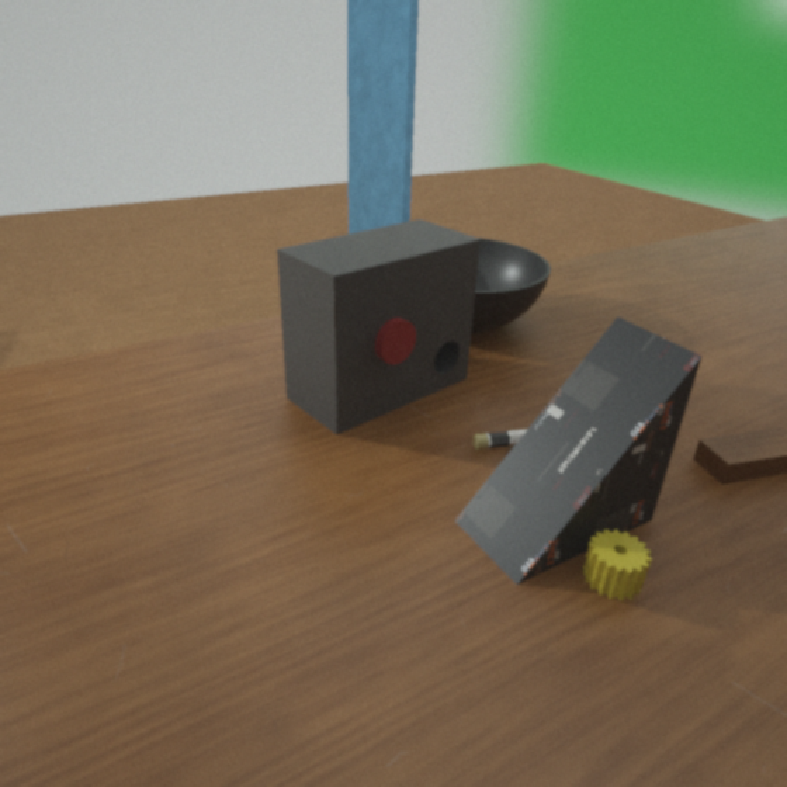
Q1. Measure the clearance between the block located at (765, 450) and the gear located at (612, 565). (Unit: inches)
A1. 4.4

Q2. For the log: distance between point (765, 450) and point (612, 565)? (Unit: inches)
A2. 6.9

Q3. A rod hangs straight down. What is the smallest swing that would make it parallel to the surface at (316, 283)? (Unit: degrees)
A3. 0

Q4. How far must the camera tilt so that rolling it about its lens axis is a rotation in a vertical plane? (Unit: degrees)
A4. 30

